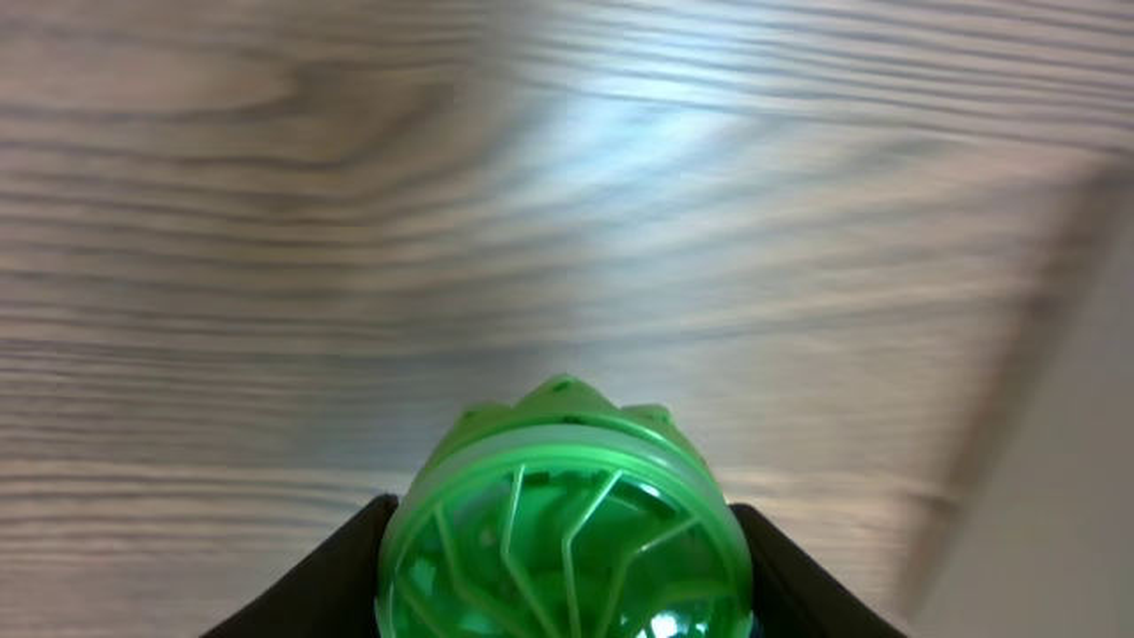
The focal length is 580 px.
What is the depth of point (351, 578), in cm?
7.0
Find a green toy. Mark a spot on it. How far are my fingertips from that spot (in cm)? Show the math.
Where the fingertips would meet: at (563, 524), depth ≈ 9.5 cm
Green toy: at (564, 537), depth ≈ 7.3 cm
Ahead = object depth - fingertip depth = 7.3 - 9.5 = -2.2 cm
Right of the fingertips ≈ 0.0 cm
Down from the fingertips ≈ -0.6 cm
Distance = √(ahead² + right² + down²) = √((-2.2)² + 0.0² + (-0.6)²) = 2.3 cm
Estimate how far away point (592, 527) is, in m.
0.075
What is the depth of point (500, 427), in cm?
7.8
